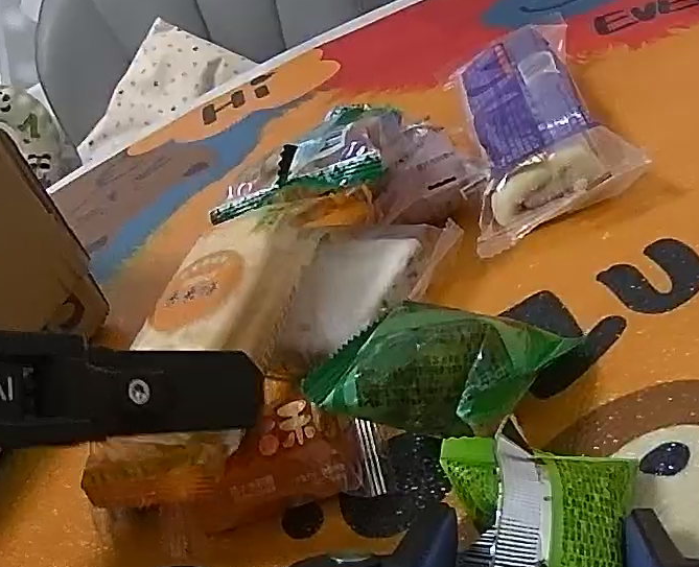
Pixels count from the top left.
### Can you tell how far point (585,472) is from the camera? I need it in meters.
0.133 meters.

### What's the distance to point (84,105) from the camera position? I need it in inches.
41.4 inches.

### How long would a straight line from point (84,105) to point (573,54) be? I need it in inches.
33.6 inches.

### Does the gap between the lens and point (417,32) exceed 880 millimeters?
No.

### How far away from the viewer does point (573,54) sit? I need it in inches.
14.4 inches.

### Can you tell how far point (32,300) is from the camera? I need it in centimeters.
30.3 centimeters.

